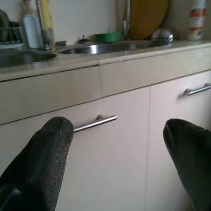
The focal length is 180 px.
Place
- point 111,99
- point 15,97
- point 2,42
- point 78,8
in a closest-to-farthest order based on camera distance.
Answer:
point 15,97 → point 111,99 → point 2,42 → point 78,8

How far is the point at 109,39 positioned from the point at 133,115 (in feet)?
1.706

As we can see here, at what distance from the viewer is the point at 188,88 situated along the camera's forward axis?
1.736ft

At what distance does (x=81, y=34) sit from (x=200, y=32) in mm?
534

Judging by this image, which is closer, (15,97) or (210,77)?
(15,97)

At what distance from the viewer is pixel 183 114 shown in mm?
560

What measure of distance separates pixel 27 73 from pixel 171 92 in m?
0.373

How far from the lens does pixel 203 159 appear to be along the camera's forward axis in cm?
6.5

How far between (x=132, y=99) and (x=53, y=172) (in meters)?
0.374

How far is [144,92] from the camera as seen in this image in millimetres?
444

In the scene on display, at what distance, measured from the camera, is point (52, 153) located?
0.069m

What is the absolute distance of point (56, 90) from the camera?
12.67 inches

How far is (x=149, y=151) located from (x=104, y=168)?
15.8 cm

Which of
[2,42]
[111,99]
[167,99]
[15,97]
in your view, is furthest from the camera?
[2,42]

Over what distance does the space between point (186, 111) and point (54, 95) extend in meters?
0.427

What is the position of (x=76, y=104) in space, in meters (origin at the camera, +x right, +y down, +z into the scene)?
(-0.057, -0.002, 0.355)

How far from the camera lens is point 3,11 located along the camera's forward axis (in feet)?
2.106

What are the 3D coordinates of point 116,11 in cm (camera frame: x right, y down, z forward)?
(5.7, -49.6, 93.5)

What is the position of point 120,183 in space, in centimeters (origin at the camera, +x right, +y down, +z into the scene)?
(4.4, 22.9, 52.0)

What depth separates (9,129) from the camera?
0.306 m

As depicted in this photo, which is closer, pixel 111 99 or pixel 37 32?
pixel 111 99

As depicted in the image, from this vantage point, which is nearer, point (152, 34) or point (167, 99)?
point (167, 99)

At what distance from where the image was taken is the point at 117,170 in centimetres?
49.2
